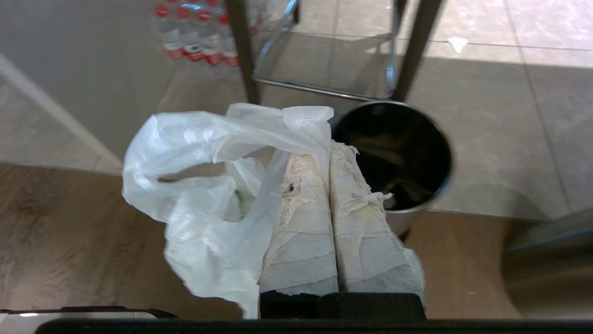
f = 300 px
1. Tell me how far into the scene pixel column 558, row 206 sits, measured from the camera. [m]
I'd estimate 0.722 metres.
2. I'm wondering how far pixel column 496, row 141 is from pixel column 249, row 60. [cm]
I'd say 69.4 centimetres.
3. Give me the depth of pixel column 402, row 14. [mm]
About 939 millimetres.
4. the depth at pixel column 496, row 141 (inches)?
The camera is 32.0 inches from pixel column 496, row 141.
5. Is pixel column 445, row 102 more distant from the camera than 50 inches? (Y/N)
N.
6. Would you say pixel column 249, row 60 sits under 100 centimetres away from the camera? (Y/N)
Y.
